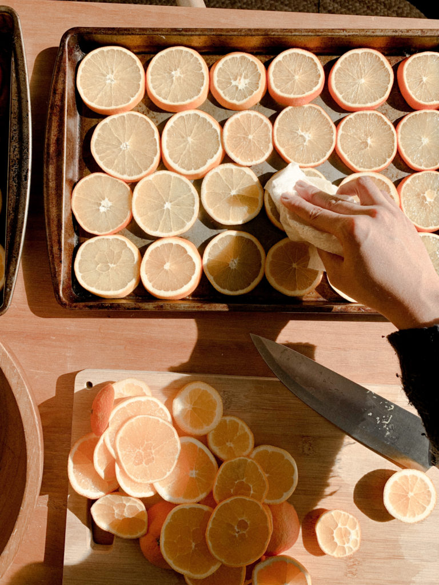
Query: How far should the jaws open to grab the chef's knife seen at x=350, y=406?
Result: Approximately 0.043 m.
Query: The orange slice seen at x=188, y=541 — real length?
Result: About 0.068 m, I think.
